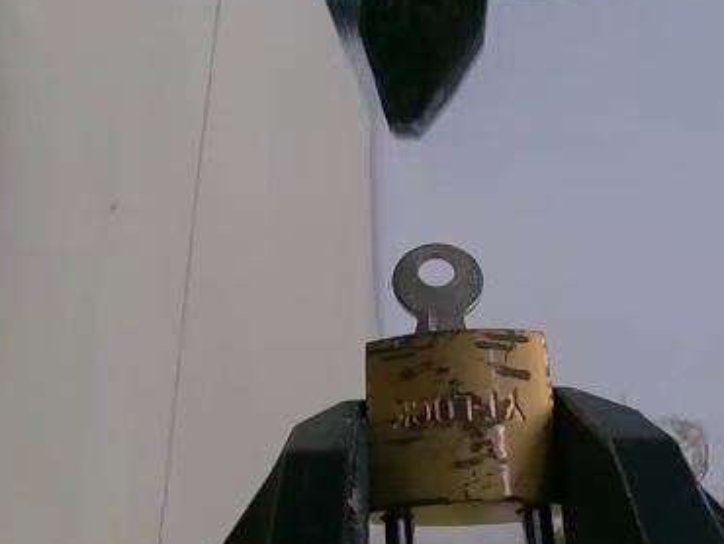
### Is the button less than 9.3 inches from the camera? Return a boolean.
No button in this image.

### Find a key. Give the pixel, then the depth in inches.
[439, 286], 4.4 inches

